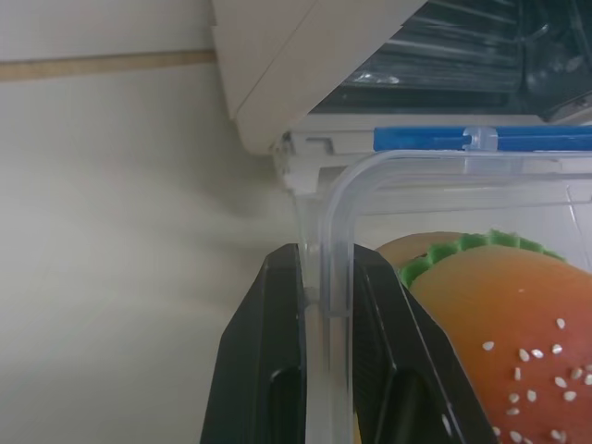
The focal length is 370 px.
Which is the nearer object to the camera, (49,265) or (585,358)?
(585,358)

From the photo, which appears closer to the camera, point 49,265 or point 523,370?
point 523,370

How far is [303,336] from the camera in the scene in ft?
0.21

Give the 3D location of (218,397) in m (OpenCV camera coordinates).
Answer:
(-0.012, 0.028, 0.058)

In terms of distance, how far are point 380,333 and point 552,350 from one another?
41 mm

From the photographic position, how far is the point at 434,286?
91mm

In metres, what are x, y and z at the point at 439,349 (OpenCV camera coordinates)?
(0.025, 0.022, 0.063)

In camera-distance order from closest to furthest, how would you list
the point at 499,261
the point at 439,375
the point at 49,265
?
the point at 439,375 < the point at 499,261 < the point at 49,265

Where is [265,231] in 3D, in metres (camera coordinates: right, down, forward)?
(-0.015, 0.004, 0.180)

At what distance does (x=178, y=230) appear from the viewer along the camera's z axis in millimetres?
167

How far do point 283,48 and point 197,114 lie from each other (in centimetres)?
7.7

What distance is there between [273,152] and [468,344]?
0.13 m

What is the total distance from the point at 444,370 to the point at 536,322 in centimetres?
3.2

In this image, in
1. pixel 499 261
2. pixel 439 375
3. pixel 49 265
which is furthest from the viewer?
pixel 49 265

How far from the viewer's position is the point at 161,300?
6.29 inches

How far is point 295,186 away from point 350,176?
0.09m

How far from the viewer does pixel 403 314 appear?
6.7cm

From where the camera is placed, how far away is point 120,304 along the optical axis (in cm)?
15.4

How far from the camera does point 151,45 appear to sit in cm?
17.6

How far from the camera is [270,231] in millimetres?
181

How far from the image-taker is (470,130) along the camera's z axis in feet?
0.33

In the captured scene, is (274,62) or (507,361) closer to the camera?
(507,361)
